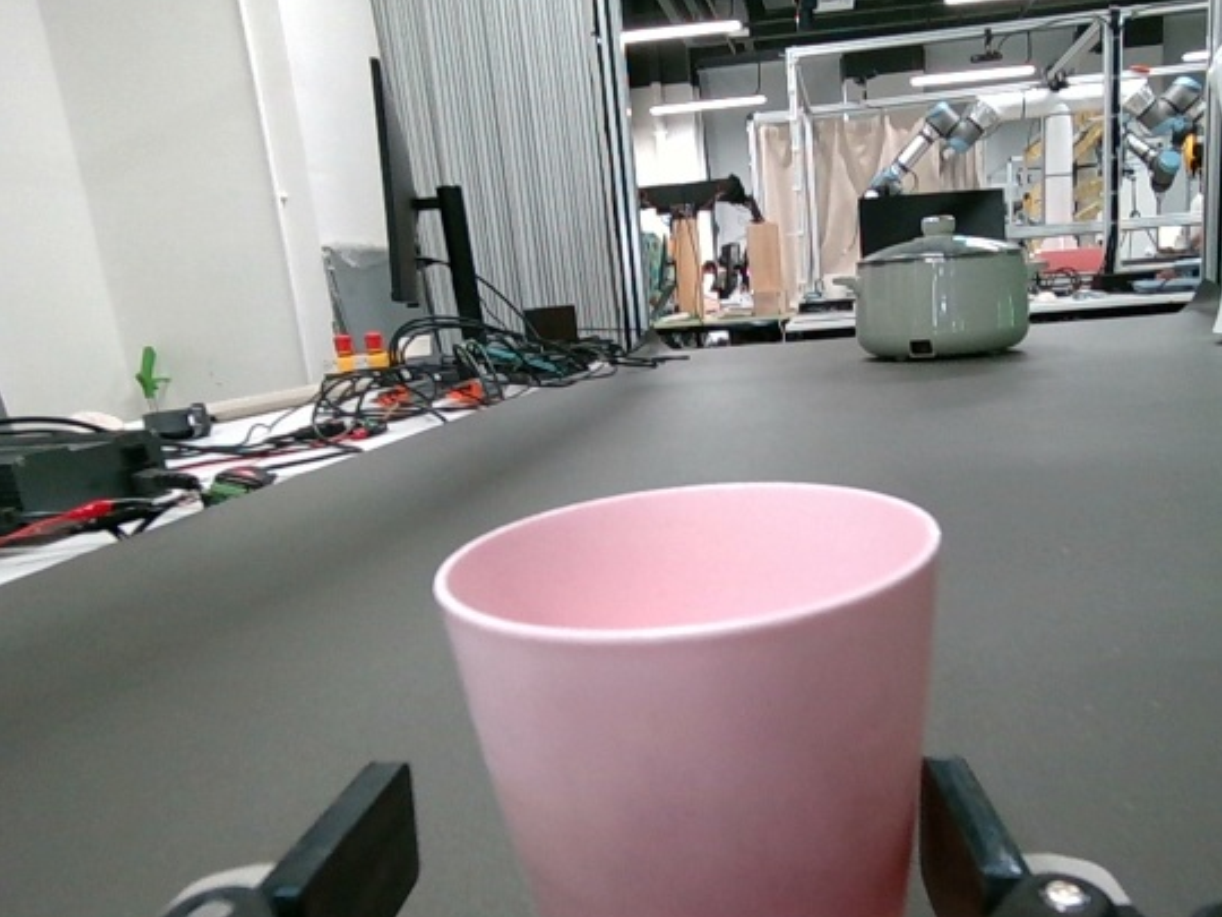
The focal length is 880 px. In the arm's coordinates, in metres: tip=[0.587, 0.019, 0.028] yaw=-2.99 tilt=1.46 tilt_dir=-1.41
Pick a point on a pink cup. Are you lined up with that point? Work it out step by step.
Pink cup: at (693, 662)
Going straight down, the gripper lands at: (674, 821)
Offset right in the picture ≈ 0.012 m
Offset up in the picture ≈ -0.055 m (measured in the arm's xy plane; from this camera angle, the point appears above the landing spot)
Picture right, in the arm's axes = (cos(yaw), sin(yaw)) = (cos(-2.99), sin(-2.99)) = (-0.989, -0.151)
Picture up, in the arm's axes = (-sin(yaw), cos(yaw)) = (0.151, -0.989)
Move = offset right · picture right + offset up · picture up = 0.012 · (-0.989, -0.151) + (-0.055) · (0.151, -0.989) = (-0.020, 0.053) m
Goal = tip + move = (0.587, 0.019) + (-0.020, 0.053) = (0.567, 0.072) m
Distance to move = √((-0.020)² + 0.053²) = 0.057 m
Lined up (within 0.02 m)? 0.057 ≥ 0.02, so no
